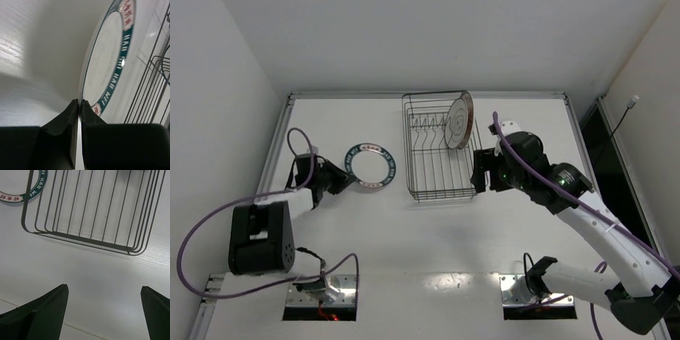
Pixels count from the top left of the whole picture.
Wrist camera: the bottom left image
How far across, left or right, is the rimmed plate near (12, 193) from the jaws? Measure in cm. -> 24.8 centimeters left
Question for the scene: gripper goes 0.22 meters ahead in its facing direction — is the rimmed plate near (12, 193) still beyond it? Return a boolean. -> true
